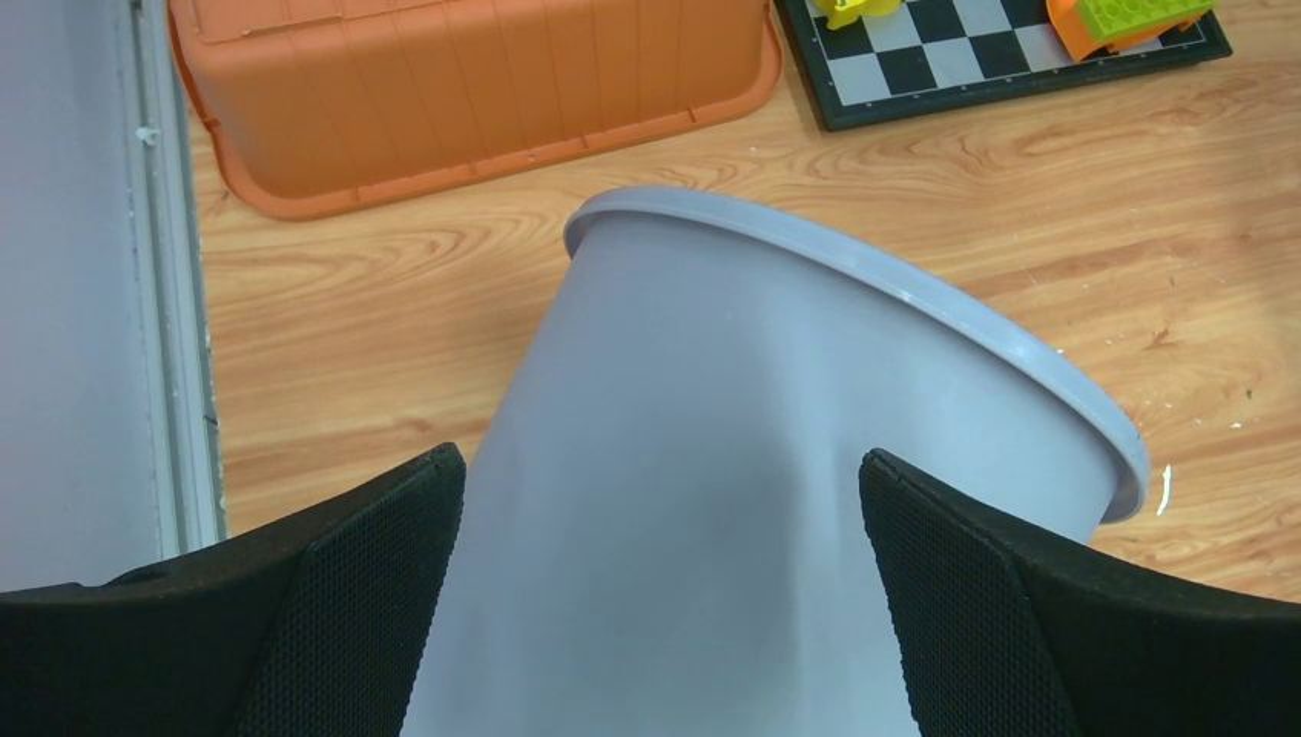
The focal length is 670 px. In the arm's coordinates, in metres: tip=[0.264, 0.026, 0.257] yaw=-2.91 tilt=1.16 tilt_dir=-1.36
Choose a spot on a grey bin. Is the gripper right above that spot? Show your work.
Grey bin: pixel (662, 607)
Going straight down, the gripper lands at: (654, 474)
Error right in the image ~ 0.002 m
Error up in the image ~ -0.033 m
Image right, in the arm's axes = (cos(yaw), sin(yaw)) = (cos(-2.91), sin(-2.91)) = (-0.973, -0.230)
Image up, in the arm's axes = (-sin(yaw), cos(yaw)) = (0.230, -0.973)
Move = error right * image right + error up * image up = 0.002 * (-0.973, -0.230) + (-0.033) * (0.230, -0.973) = (-0.010, 0.032) m
Target = tip + move = (0.264, 0.026) + (-0.010, 0.032) = (0.254, 0.058) m
Length of the move = sqrt((-0.010)**2 + 0.032**2) = 0.034 m
Lined up (within 0.02 m)? 0.034 >= 0.02, so no
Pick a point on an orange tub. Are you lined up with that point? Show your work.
Orange tub: pixel (372, 100)
Going straight down, the gripper lands at: (654, 474)
Error right in the image ~ -0.158 m
Error up in the image ~ 0.224 m
Image right, in the arm's axes = (cos(yaw), sin(yaw)) = (cos(-2.91), sin(-2.91)) = (-0.973, -0.230)
Image up, in the arm's axes = (-sin(yaw), cos(yaw)) = (0.230, -0.973)
Move = error right * image right + error up * image up = -0.158 * (-0.973, -0.230) + 0.224 * (0.230, -0.973) = (0.205, -0.182) m
Target = tip + move = (0.264, 0.026) + (0.205, -0.182) = (0.469, -0.156) m
Length of the move = sqrt(0.205**2 + (-0.182)**2) = 0.274 m
Lined up (within 0.02 m)? 0.274 >= 0.02, so no
